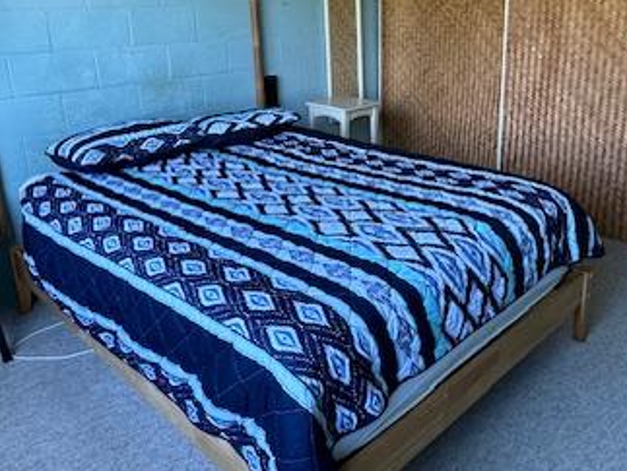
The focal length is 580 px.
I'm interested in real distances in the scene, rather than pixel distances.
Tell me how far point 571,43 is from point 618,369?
1845 millimetres

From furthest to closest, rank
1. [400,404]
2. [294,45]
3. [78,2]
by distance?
[294,45] → [78,2] → [400,404]

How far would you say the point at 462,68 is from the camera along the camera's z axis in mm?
3690

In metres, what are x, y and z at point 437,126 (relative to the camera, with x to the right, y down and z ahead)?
(0.90, -0.79, 4.01)

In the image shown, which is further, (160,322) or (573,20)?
(573,20)

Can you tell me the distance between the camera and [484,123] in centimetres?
371

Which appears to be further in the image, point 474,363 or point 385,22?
point 385,22

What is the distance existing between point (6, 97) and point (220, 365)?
1960 millimetres

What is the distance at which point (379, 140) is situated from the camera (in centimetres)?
432

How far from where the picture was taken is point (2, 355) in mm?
2595

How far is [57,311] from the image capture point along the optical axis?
2.80 meters

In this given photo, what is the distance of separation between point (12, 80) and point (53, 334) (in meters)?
1.17

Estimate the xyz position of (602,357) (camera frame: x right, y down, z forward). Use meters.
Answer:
(1.18, 0.49, 2.33)

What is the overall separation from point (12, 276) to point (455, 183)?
7.08 feet

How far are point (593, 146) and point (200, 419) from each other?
2663 mm

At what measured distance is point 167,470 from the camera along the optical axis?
1999 millimetres

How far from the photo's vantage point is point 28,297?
290cm

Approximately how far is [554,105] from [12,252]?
117 inches

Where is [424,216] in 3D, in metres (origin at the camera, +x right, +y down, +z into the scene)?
(0.39, -0.07, 1.99)

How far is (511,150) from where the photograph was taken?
3631mm

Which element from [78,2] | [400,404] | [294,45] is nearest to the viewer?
[400,404]

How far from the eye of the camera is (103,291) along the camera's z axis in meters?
2.01

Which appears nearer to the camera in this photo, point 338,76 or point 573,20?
point 573,20
